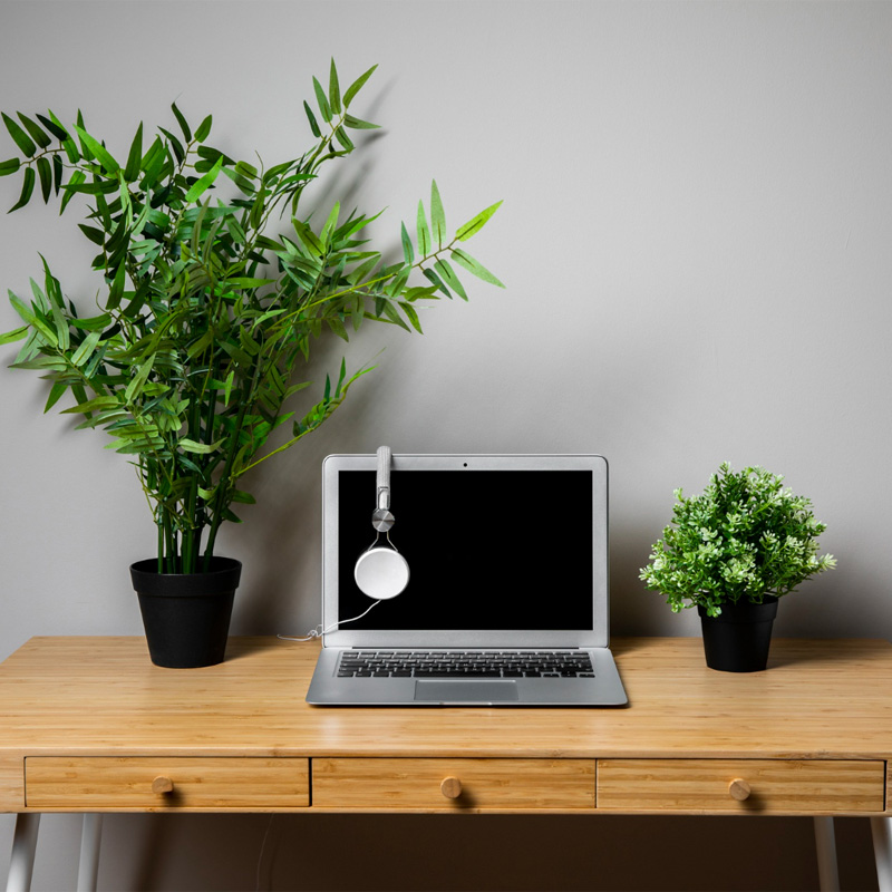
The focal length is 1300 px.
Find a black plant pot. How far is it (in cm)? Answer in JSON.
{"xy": [186, 611], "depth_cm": 144.2}
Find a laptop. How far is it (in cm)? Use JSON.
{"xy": [469, 582], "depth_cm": 149.0}
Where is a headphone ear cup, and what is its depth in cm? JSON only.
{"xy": [381, 573], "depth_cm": 145.4}
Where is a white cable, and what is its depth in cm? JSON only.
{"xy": [329, 628], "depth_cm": 148.6}
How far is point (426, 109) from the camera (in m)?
1.607
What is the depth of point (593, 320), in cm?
161.4
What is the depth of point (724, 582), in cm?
141.4
